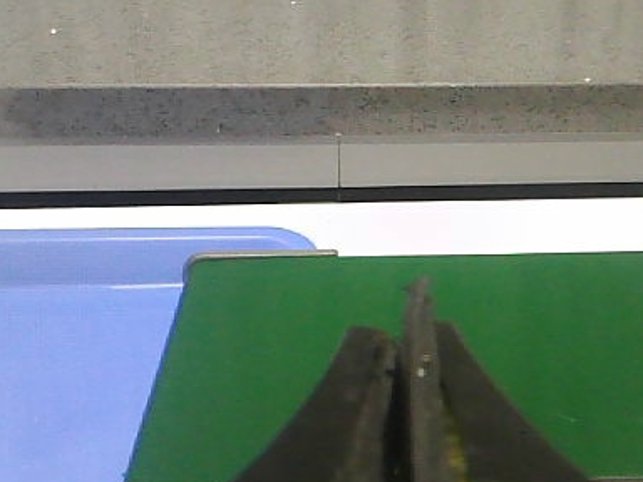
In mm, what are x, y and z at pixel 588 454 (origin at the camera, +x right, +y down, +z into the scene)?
(103, 82, 316)

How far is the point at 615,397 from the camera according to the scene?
34.0 centimetres

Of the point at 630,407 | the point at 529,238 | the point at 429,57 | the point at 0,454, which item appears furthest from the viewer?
the point at 429,57

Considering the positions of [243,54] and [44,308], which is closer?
[44,308]

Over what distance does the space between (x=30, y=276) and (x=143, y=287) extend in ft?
0.223

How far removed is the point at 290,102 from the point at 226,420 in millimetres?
282

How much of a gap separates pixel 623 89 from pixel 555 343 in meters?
0.255

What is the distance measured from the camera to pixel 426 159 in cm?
59.2

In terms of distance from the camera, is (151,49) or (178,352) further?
(151,49)

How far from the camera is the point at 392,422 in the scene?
0.102 metres

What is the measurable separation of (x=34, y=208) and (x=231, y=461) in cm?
35.8

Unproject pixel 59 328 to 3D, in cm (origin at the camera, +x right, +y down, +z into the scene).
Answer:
(-15.0, 5.0, 49.7)

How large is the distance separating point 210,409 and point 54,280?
0.221 meters

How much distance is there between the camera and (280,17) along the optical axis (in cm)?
69.3

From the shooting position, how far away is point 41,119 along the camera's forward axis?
22.91 inches

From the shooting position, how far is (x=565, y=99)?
1.822 ft

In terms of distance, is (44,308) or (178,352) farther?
(44,308)

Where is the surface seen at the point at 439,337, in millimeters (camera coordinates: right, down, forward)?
(15, 13, 107)

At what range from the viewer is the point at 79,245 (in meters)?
0.521

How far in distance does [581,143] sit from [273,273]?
0.274m

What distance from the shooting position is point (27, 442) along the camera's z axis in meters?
0.426

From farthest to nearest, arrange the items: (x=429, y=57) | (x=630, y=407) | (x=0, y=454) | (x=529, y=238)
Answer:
(x=429, y=57) → (x=529, y=238) → (x=0, y=454) → (x=630, y=407)

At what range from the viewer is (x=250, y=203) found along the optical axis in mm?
617
